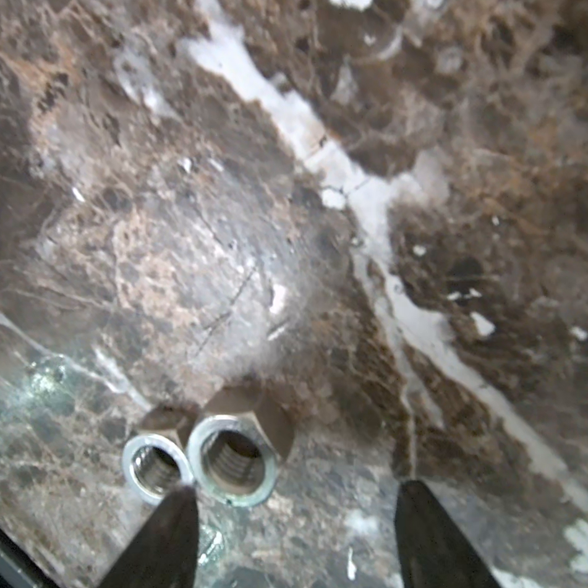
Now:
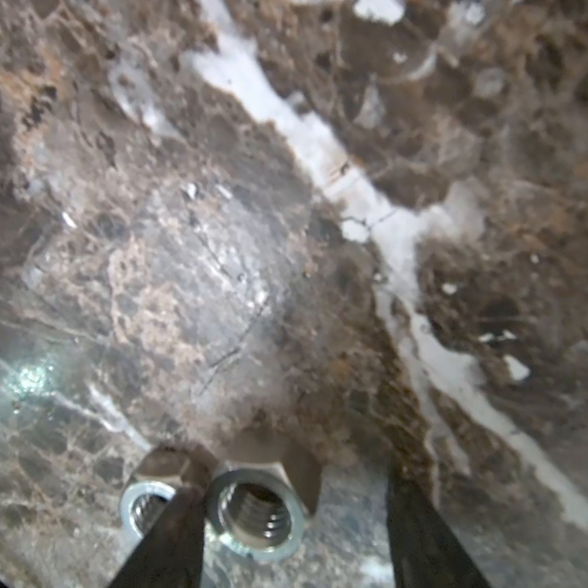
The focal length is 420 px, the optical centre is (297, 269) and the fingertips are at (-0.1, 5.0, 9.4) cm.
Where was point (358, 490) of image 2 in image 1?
[341, 445]
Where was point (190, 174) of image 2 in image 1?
[185, 150]
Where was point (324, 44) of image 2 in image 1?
[303, 29]
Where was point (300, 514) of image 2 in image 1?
[272, 461]
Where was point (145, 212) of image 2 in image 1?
[146, 185]
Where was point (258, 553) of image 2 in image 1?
[241, 504]
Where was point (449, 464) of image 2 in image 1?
[424, 417]
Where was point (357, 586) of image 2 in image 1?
[341, 540]
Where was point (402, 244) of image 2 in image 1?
[376, 210]
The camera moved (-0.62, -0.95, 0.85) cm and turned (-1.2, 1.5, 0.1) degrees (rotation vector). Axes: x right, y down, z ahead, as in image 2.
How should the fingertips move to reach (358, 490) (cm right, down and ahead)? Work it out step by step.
In image 1: (341, 445)
Lens distortion: small
Corrected for the turn = (341, 445) rotated by (1.2, -1.5, -0.1) degrees = (330, 434)
Shift in y = 434 − 490 = -56 px
Pixels from centre = 434 − 269 = 165 px
Depth = (focal length × move down − pixels from centre × move ahead) / shift = (420 × (-0.95) − 165 × 0.85) / (-56) = (-399 − 140.25) / (-56) = -539.25 / (-56) = 9.6 cm
Right of the camera ≈ 1.4 cm
Down from the camera ≈ 4.7 cm
Offset = (right, down, depth) − fingertips = (1.4, 4.7, 9.6) − (-0.1, 5.0, 9.4) = (1.5, -0.3, 0.2) cm
Would closing now pinch that exact spot? yes
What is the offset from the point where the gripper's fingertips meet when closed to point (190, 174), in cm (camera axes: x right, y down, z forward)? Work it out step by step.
In image 1: (185, 150)
Lens distortion: small
Corrected for the turn = (185, 150) rotated by (1.2, -1.5, -0.1) degrees = (172, 140)
Shift in y = 140 − 174 = -34 px
Pixels from centre = 140 − 269 = -129 px
Depth = (focal length × move down − pixels from centre × move ahead) / shift = (420 × (-0.95) − (-129) × 0.85) / (-34) = (-399 − (-109.65)) / (-34) = -289.35 / (-34) = 8.5 cm
Right of the camera = (x − centre x) × depth / focal length = (190 − 297) × 8.5 / 420 = -2.2 cm
Down from the camera = (y − centre y) × depth / focal length = (174 − 269) × 8.5 / 420 = -1.9 cm
Offset = (right, down, depth) − fingertips = (-2.2, -1.9, 8.5) − (-0.1, 5.0, 9.4) = (-2.1, -6.9, -0.9) cm
Would closing now pinch that exact spot? no
